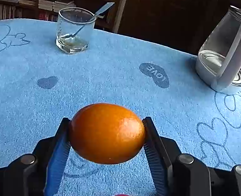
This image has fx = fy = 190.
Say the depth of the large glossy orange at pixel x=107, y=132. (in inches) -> Approx. 3.9 inches.
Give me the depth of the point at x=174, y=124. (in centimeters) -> Approx. 29.9 centimeters.
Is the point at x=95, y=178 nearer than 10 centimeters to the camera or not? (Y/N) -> N.
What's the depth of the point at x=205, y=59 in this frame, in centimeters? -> Approx. 45.1 centimeters.
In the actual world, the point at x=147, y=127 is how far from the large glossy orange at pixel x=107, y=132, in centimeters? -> Approx. 2.6 centimeters.
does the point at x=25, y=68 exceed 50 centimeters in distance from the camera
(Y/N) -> N.
